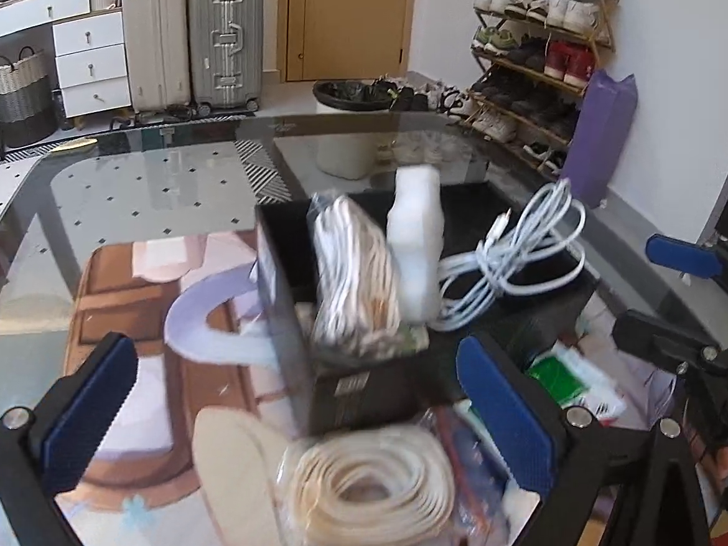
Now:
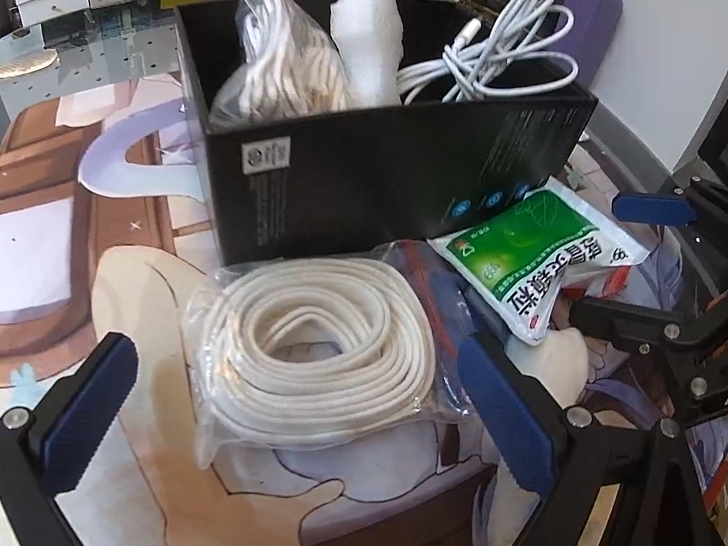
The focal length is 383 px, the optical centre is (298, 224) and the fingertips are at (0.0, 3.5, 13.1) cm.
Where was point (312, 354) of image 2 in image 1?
[366, 495]
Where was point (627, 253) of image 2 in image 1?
[609, 408]
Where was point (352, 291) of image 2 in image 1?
[398, 454]
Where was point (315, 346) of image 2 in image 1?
[367, 488]
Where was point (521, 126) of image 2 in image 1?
[535, 313]
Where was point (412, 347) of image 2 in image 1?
[437, 491]
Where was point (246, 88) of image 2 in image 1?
[332, 319]
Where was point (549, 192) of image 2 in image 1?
[554, 358]
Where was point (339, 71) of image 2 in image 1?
[393, 274]
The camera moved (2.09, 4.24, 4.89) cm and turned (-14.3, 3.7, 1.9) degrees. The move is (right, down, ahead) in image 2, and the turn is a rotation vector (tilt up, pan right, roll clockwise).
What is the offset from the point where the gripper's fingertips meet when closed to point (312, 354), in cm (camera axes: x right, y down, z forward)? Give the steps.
Match in image 1: (366, 495)
Lens distortion: too large to triangulate
Estimated depth ≈ 13.0 cm
Right of the camera ≈ 0.5 cm
Down from the camera ≈ 4.6 cm
From the fingertips = (right, down, depth) - fingertips = (0.5, 4.6, 13.0) - (0.0, 3.5, 13.1) = (0.5, 1.1, -0.1) cm
Between the fingers? maybe
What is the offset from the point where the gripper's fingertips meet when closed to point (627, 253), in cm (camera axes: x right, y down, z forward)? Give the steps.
Match in image 1: (609, 408)
Lens distortion: too large to triangulate
Estimated depth ≈ 11.8 cm
Right of the camera ≈ 14.0 cm
Down from the camera ≈ 1.3 cm
From the fingertips = (right, down, depth) - fingertips = (14.0, 1.3, 11.8) - (0.0, 3.5, 13.1) = (14.0, -2.2, -1.3) cm
Between the fingers? no
